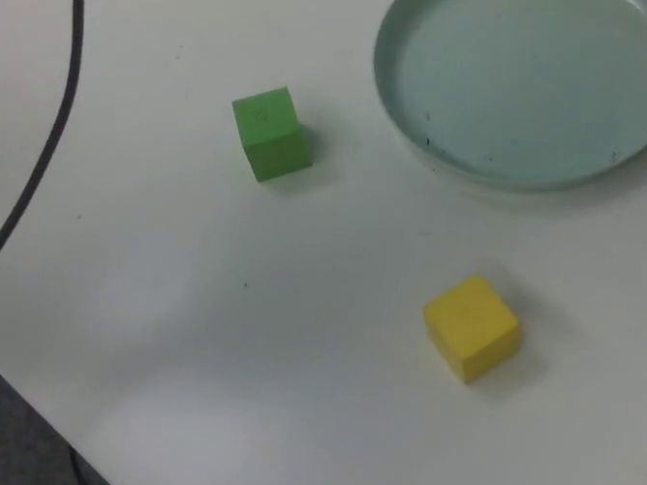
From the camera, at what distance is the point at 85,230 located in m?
0.54

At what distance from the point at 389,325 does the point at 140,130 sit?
214 millimetres

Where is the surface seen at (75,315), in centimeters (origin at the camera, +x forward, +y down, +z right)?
(51.0, 4.2, -14.1)

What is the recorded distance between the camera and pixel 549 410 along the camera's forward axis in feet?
1.42

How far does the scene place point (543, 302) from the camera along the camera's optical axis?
462 millimetres

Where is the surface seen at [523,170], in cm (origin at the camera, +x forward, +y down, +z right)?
(50.1, -4.1, 11.5)

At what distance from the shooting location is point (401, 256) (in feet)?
1.61

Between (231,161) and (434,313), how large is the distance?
17.9 cm

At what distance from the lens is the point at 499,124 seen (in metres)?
0.52

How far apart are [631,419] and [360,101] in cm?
25.3

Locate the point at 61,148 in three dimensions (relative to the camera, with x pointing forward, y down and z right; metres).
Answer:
(0.574, -0.059, -0.165)

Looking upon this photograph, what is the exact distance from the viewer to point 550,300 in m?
0.46

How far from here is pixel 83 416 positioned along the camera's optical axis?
0.48 m

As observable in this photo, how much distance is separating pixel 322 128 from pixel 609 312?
20.7cm

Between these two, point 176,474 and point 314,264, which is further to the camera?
point 314,264

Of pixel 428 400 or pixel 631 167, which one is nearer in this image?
pixel 428 400

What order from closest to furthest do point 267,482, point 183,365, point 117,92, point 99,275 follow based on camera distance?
1. point 267,482
2. point 183,365
3. point 99,275
4. point 117,92

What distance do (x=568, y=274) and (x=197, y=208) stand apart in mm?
220

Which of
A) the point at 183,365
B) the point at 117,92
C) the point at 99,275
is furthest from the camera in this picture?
the point at 117,92

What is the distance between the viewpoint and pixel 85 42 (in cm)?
61.8

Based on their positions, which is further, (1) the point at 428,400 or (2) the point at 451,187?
(2) the point at 451,187

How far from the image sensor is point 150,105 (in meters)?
0.58

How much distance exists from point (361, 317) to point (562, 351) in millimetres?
108
